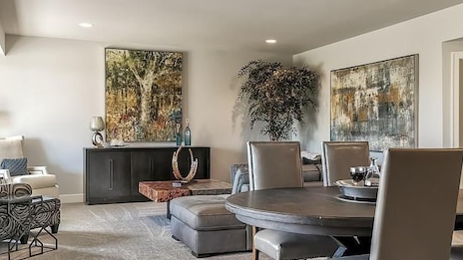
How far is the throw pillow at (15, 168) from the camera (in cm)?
646.5
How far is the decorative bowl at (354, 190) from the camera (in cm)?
266.6
